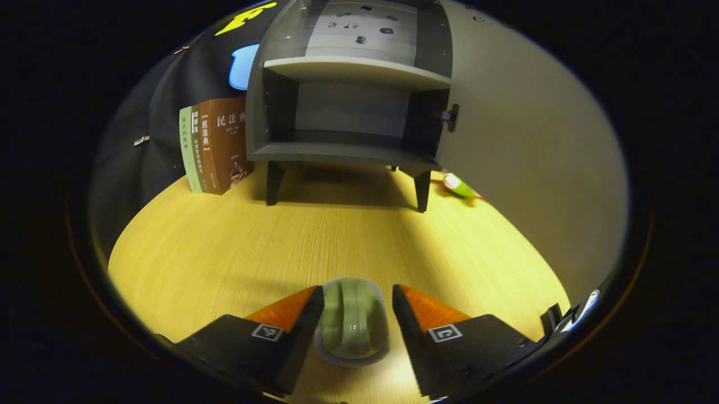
Prompt: The spot at (416, 143) vs the spot at (457, 164), which is nearer the lens?
(A) the spot at (457, 164)
(B) the spot at (416, 143)
Response: A

Prompt: Quick one: depth of the spot at (283, 193)?
(A) 0.633 metres
(B) 1.758 metres
(C) 1.055 metres
(D) 0.380 metres
Response: D

Prompt: Can you tell how far the spot at (491, 177) is from the camera?
(A) 0.175 metres
(B) 0.351 metres
(C) 0.248 metres
(D) 0.496 metres
Response: A

Prompt: hey which is further back, the spot at (331, 189) or the spot at (461, 248)
(A) the spot at (461, 248)
(B) the spot at (331, 189)
Response: B

Prompt: Depth reading at the spot at (466, 155)?
(A) 2.246 metres
(B) 0.476 metres
(C) 0.219 metres
(D) 1.034 metres
Response: C

Prompt: Estimate the true distance between the spot at (283, 193) and the spot at (461, 248).
(A) 0.838 metres
(B) 0.393 metres
Response: B

